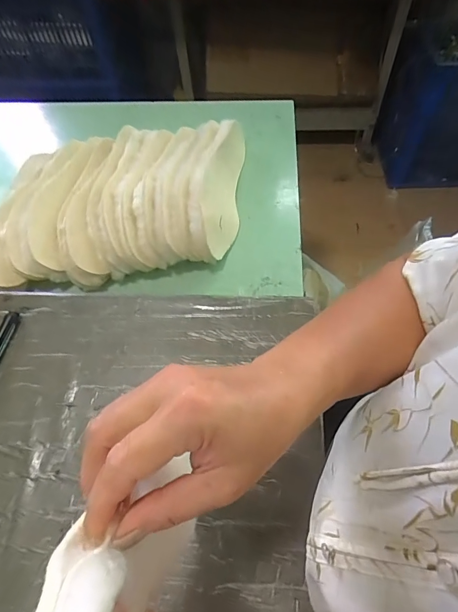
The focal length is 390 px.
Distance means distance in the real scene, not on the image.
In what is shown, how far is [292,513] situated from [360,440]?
0.457 feet

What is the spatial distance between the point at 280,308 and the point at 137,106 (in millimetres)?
580

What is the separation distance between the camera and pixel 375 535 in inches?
9.69

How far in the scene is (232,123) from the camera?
0.637 m

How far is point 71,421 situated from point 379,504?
0.333m

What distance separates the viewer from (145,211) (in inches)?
21.32

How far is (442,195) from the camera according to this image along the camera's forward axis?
5.109 feet

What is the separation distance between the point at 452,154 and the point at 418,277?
1.445m

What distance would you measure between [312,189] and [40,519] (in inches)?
59.22

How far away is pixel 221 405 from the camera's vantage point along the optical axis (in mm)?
195

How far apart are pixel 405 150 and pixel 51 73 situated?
1.329 m

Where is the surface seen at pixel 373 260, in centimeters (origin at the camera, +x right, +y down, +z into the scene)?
(54.4, -17.2, 145.4)

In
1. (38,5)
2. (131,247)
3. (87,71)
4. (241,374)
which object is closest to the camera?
(241,374)

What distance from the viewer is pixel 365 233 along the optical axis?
151.8cm

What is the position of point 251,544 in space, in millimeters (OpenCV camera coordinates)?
(21, 227, 378)

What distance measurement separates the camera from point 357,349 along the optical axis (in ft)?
0.935

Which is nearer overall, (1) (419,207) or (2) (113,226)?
(2) (113,226)

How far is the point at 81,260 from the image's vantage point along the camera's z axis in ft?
1.753

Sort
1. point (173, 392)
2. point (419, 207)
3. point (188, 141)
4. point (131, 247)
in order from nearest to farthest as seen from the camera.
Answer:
1. point (173, 392)
2. point (131, 247)
3. point (188, 141)
4. point (419, 207)

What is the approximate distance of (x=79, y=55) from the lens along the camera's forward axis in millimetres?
1312

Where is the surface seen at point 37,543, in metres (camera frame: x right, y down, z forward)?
(-0.188, 0.233, 0.389)

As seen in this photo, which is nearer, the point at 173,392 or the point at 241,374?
the point at 173,392

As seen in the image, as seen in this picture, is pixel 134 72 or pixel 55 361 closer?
pixel 55 361
